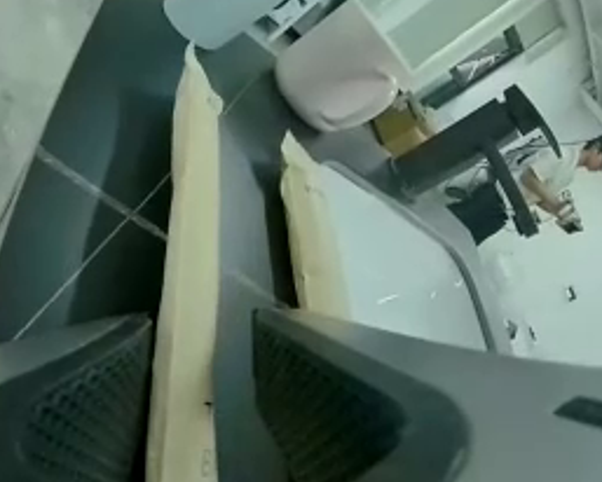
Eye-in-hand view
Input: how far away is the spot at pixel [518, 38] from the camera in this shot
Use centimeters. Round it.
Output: I'd estimate 364 cm.
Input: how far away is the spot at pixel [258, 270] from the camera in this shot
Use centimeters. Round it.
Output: I'd estimate 17 cm.
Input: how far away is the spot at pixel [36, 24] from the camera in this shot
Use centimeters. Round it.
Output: I'd estimate 82 cm.
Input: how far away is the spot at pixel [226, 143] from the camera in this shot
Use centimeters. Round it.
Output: I'd estimate 19 cm.
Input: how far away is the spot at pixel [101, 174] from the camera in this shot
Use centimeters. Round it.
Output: I'd estimate 12 cm.
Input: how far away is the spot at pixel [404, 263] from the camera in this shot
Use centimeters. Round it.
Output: I'd estimate 38 cm.
